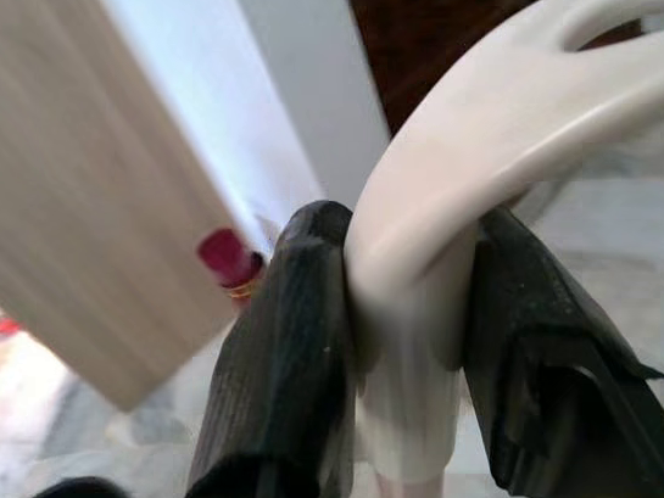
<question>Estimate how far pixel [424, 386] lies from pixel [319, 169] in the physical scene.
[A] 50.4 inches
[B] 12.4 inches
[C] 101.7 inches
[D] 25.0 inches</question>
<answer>[D] 25.0 inches</answer>
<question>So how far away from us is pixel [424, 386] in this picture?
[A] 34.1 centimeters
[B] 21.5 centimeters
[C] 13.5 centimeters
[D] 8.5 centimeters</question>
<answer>[D] 8.5 centimeters</answer>
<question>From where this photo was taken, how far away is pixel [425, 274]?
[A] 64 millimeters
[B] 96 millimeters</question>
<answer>[A] 64 millimeters</answer>
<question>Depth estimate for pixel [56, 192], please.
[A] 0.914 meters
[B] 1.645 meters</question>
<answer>[A] 0.914 meters</answer>
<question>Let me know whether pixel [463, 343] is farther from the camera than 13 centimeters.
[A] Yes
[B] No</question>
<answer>[B] No</answer>
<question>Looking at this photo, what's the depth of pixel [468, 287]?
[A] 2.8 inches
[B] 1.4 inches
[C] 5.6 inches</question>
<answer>[A] 2.8 inches</answer>
